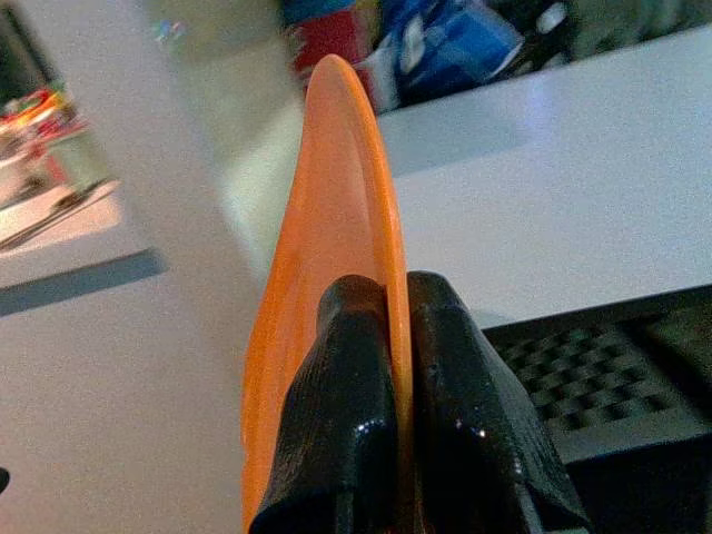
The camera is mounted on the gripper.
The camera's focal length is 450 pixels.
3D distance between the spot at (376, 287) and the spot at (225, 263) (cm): 37.2
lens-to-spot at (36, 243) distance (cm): 44.0
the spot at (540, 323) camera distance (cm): 28.6
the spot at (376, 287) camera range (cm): 8.2
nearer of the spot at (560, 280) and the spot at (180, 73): spot at (560, 280)
